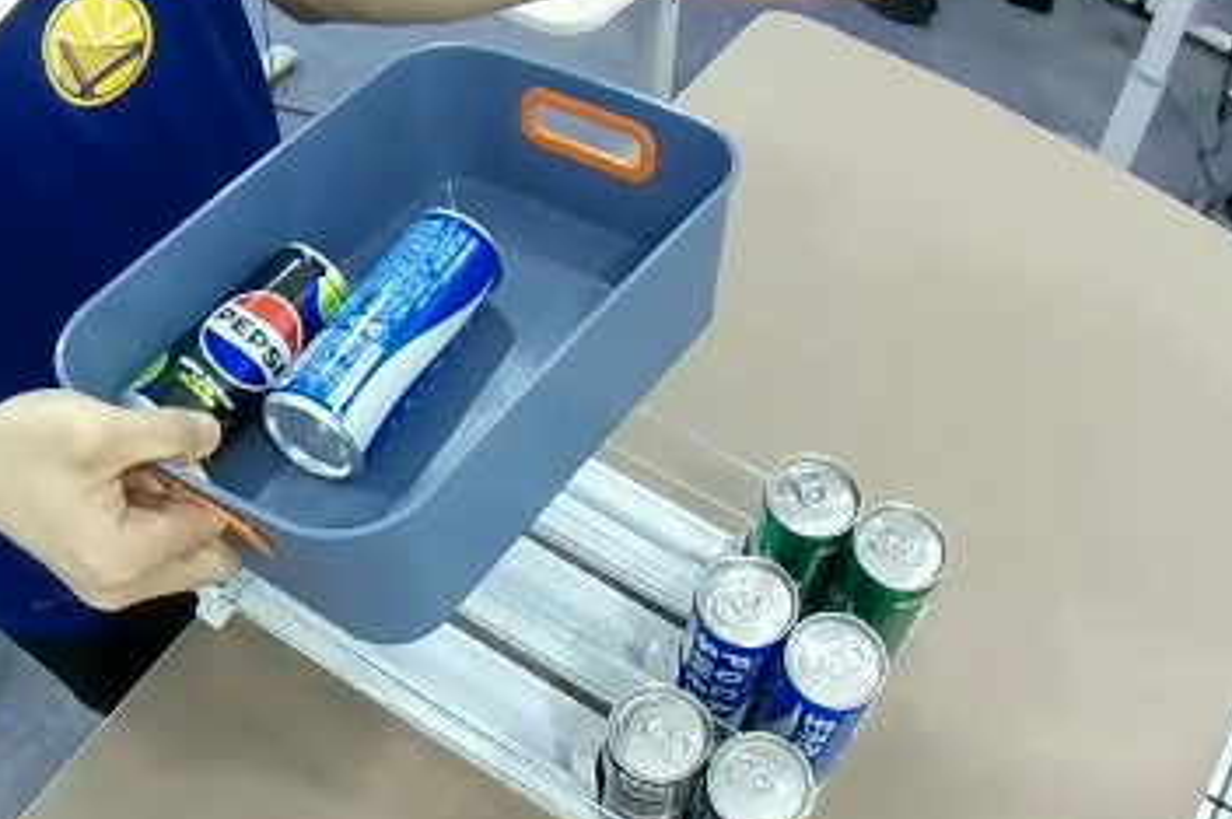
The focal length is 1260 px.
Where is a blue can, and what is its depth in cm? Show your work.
Position in the image: (386, 334)
Edges: (290, 461), (472, 220)
Size in pixels = sqrt((472 - 290)^2 + (461 - 220)^2) = 302 px
Physical size ≈ 13.8 cm
Depth = focal length * physical size / size in pixels = 1260 * 13.8 / 302 = 57.6 cm
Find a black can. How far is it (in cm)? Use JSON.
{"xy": [246, 341], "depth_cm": 54.0}
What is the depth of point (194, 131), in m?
0.653
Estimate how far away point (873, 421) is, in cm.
82.7
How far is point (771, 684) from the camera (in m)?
0.647
